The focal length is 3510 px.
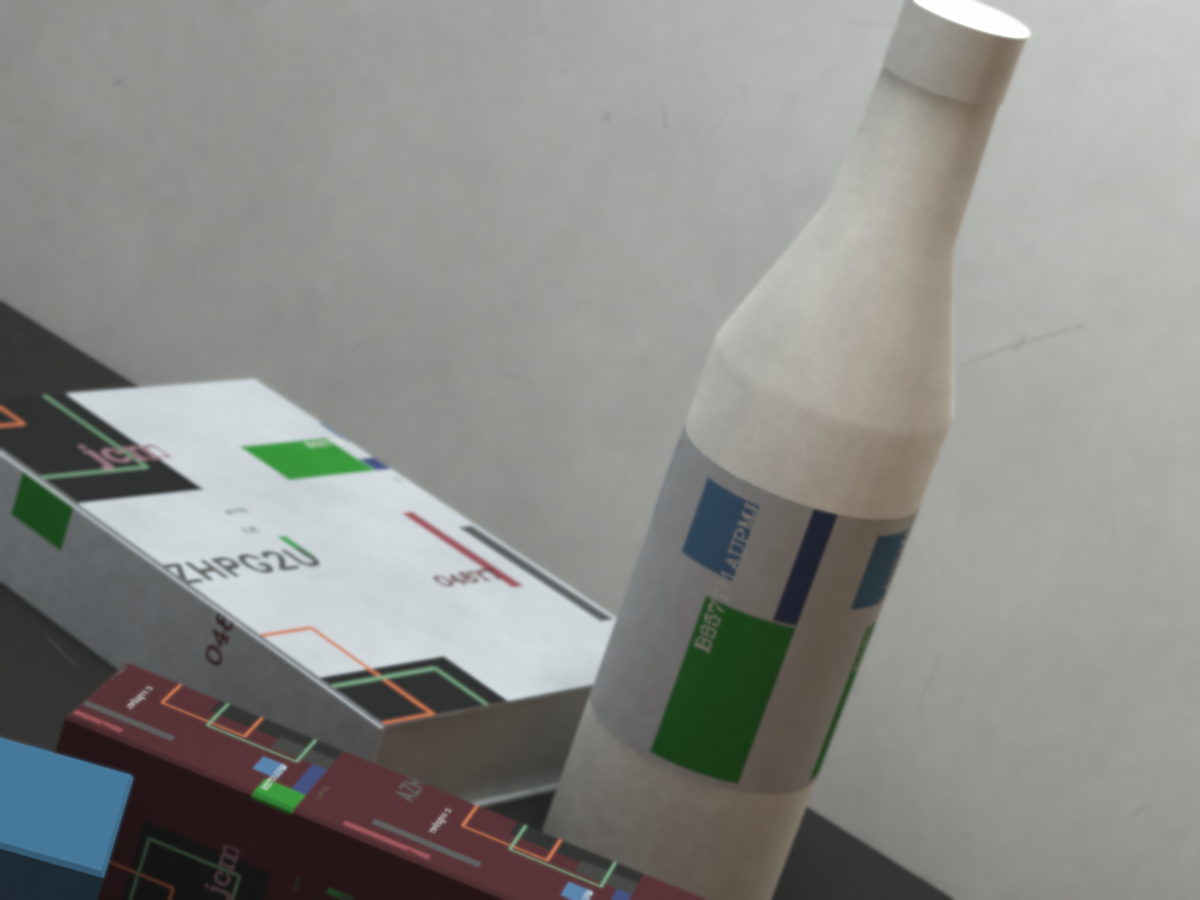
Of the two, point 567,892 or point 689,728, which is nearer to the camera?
point 567,892

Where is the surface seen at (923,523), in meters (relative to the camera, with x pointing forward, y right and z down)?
(1.152, 0.106, 0.024)

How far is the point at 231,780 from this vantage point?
748 mm

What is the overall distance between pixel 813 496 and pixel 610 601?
419mm

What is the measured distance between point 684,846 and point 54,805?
257mm

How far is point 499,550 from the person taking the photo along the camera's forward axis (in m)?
0.959

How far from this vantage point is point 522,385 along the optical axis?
48.95 inches

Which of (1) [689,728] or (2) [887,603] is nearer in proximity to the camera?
(1) [689,728]

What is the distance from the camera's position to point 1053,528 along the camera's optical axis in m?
1.124

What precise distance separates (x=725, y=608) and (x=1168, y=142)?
0.326 meters

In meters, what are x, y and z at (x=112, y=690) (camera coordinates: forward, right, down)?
(0.769, -0.107, 0.053)

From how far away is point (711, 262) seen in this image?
3.908ft

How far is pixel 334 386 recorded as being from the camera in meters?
1.295

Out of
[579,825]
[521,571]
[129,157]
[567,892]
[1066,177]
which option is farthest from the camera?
[129,157]

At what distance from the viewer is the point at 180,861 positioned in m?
0.754

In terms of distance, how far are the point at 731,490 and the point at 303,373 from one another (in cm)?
50.3

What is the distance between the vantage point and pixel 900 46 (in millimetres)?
802
